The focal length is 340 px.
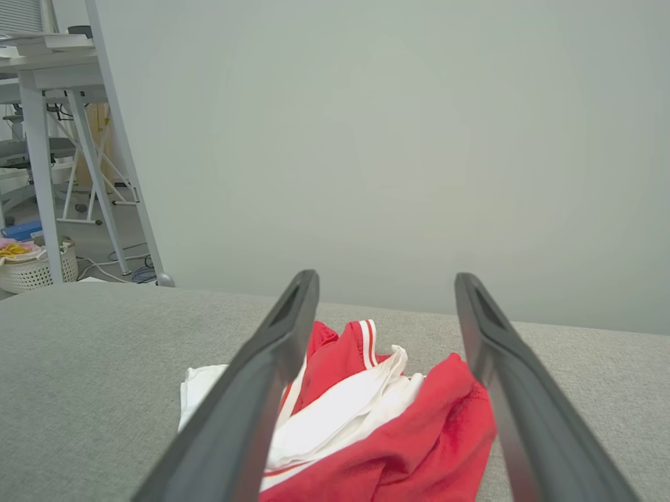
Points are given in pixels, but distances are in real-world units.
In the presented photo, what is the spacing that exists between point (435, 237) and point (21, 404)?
22.41 inches

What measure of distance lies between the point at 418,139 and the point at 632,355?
415 millimetres

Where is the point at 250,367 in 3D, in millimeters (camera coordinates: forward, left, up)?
(78, 19, -26)

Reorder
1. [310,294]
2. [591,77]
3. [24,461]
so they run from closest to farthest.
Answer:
[310,294], [24,461], [591,77]

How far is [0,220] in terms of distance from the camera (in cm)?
158.5

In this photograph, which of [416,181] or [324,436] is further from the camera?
[416,181]

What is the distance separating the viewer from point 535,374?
66mm

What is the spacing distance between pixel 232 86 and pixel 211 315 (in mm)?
416

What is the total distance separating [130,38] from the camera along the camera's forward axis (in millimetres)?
666

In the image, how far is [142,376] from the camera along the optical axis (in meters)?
0.353

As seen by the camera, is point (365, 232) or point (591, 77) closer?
point (591, 77)

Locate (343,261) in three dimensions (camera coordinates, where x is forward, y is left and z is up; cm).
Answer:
(69.8, -1.7, -2.1)

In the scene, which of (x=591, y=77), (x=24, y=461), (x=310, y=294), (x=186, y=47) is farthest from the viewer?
(x=186, y=47)

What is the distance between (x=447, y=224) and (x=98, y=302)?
55.2cm

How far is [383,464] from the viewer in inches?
7.42

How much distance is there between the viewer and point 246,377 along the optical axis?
76 mm

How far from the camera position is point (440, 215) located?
59.1cm

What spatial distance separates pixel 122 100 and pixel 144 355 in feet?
1.932

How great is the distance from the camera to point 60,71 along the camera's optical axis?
0.950 metres

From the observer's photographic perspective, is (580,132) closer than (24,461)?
No

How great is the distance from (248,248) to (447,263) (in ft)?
1.388

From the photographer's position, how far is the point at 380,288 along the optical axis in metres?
0.693

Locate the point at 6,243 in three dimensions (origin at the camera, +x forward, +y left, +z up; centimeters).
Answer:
(144.7, 129.1, 2.9)
